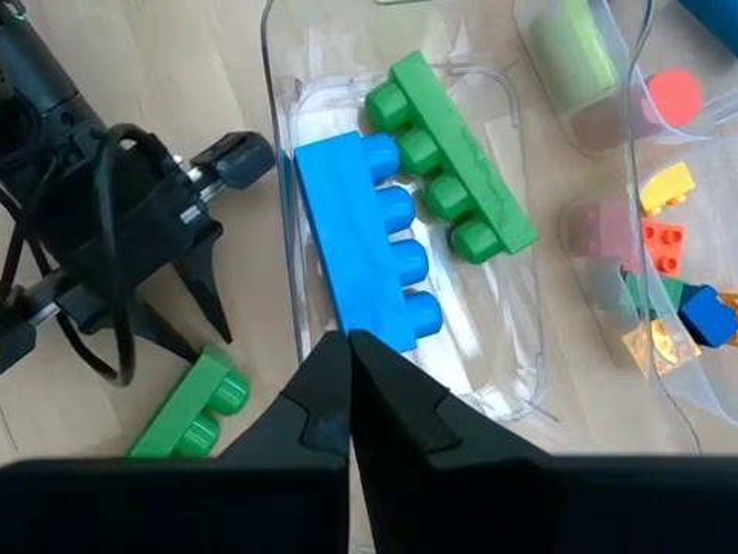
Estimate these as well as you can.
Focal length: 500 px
the blue block at 708,317 real width (millimeters)	32
the blue block at 708,317 observed depth (millimeters)	279
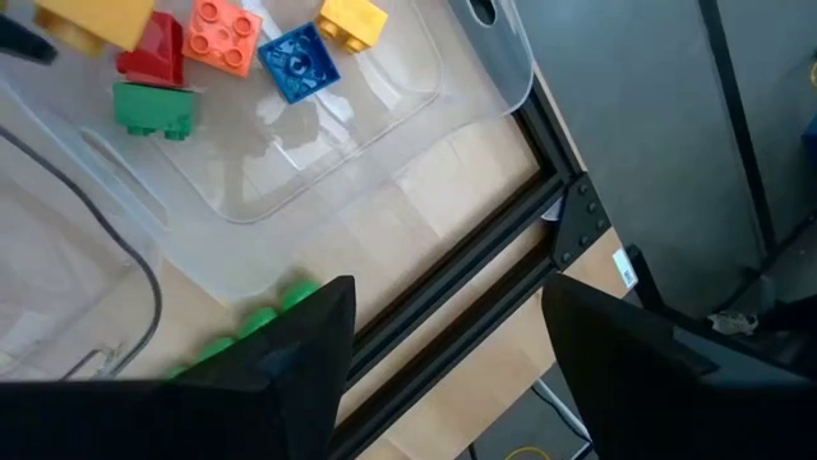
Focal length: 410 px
the blue block at 294,56 observed depth (millimeters)	226
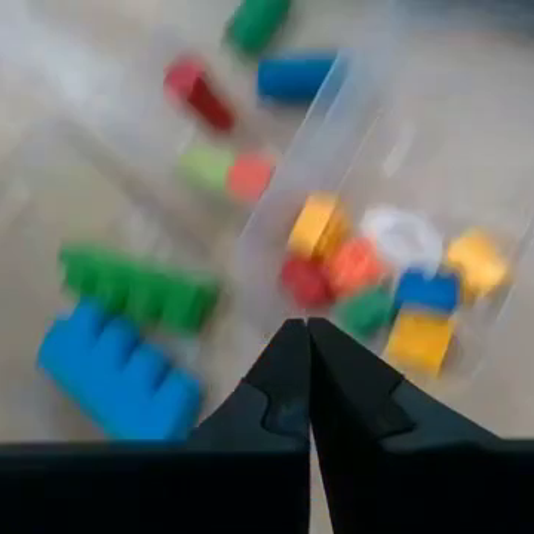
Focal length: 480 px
the blue block at 137,395 observed depth (millimeters)	329
